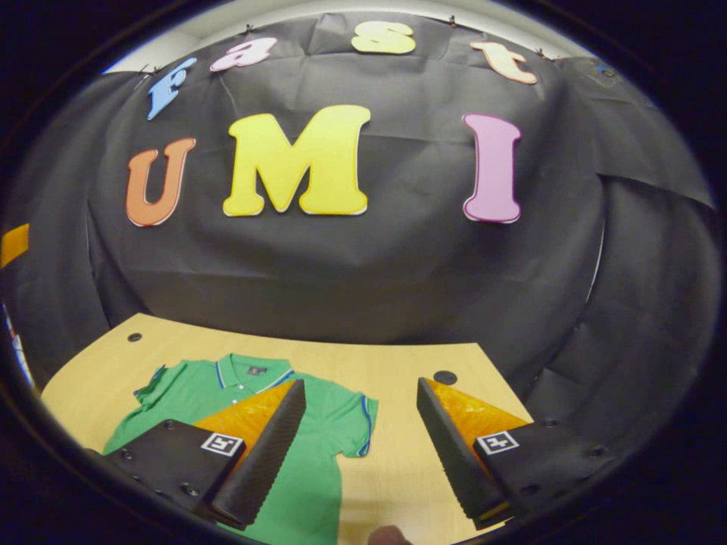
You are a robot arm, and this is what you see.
(1) The spot at pixel 307,403 — depth (mm)? Roughly is fine.
Solution: 381 millimetres.
(2) Of the spot at pixel 394,396 and the spot at pixel 164,302, which has the smaller depth?
Solution: The spot at pixel 394,396.
(3) Let me know whether the spot at pixel 196,340 is farther from the camera than 1200 millimetres.
Solution: Nope.
(4) From this vantage point, how far off is the spot at pixel 482,276 (mm)? Roughly is fine.
Solution: 545 millimetres.
(5) depth of the spot at pixel 439,202
Give it in mm. Roughly is fine.
Solution: 499 millimetres.
(6) How far is the spot at pixel 357,172 from me, looking through this camera (mm)? Roughly is fine.
Solution: 495 millimetres.
